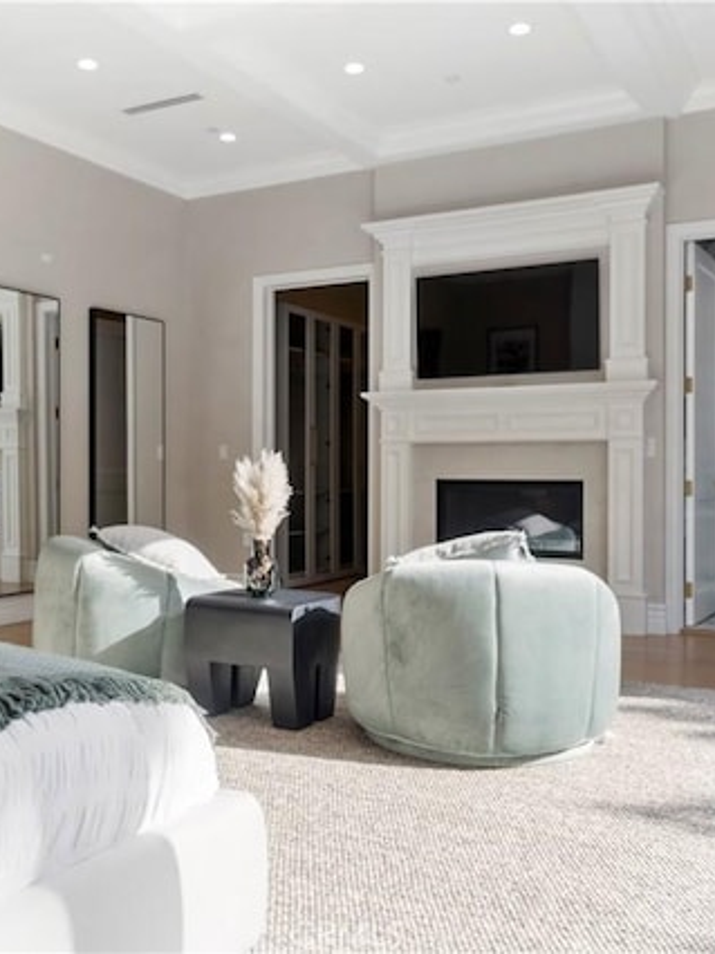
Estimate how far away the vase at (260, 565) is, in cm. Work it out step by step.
Edge pixels: (260, 539), (260, 598)
Real size: about 20.3 cm
Size in pixels = 598 - 539 = 59 px
Focal length: about 990 px
Depth = focal length * real size / size in pixels = 990 * 20.3 / 59 = 340.6 cm
